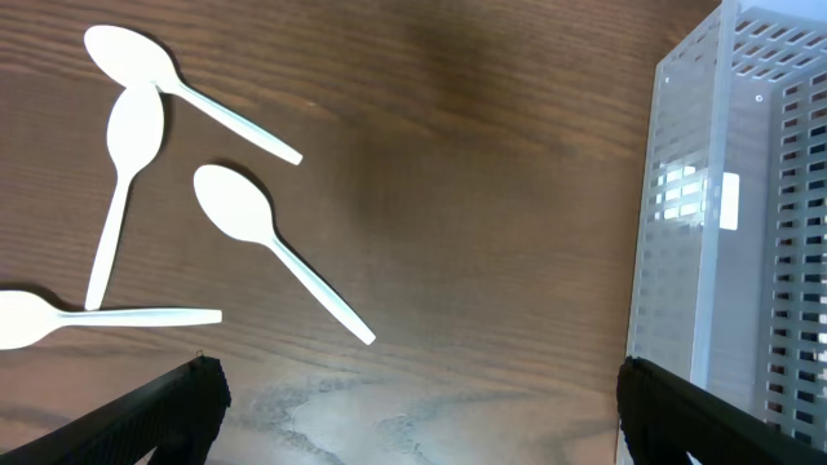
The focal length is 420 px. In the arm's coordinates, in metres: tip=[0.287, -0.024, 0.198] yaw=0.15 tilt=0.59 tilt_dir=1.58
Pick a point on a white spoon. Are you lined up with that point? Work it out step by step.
White spoon: at (234, 202)
Going straight down, the gripper lands at: (387, 316)
Gap right in the image ≈ -0.110 m
Gap up in the image ≈ 0.079 m
Image right, in the arm's axes = (cos(yaw), sin(yaw)) = (cos(0.15), sin(0.15)) = (0.989, 0.149)
Image up, in the arm's axes = (-sin(yaw), cos(yaw)) = (-0.149, 0.989)
Move = gap right × image right + gap up × image up = -0.110 × (0.989, 0.149) + 0.079 × (-0.149, 0.989) = (-0.121, 0.062) m
Target = tip + move = (0.287, -0.024) + (-0.121, 0.062) = (0.166, 0.038) m
Distance to move = √((-0.121)² + 0.062²) = 0.136 m
Lined up (within 0.02 m)? 0.136 ≥ 0.02, so no
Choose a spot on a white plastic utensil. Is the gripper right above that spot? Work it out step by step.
White plastic utensil: at (32, 318)
Going straight down, the gripper lands at: (387, 316)
Gap right in the image ≈ -0.238 m
Gap up in the image ≈ -0.002 m
Image right, in the arm's axes = (cos(yaw), sin(yaw)) = (cos(0.15), sin(0.15)) = (0.989, 0.149)
Image up, in the arm's axes = (-sin(yaw), cos(yaw)) = (-0.149, 0.989)
Move = gap right × image right + gap up × image up = -0.238 × (0.989, 0.149) + (-0.002) × (-0.149, 0.989) = (-0.235, -0.037) m
Target = tip + move = (0.287, -0.024) + (-0.235, -0.037) = (0.052, -0.061) m
Distance to move = √((-0.235)² + (-0.037)²) = 0.238 m
Lined up (within 0.02 m)? 0.238 ≥ 0.02, so no
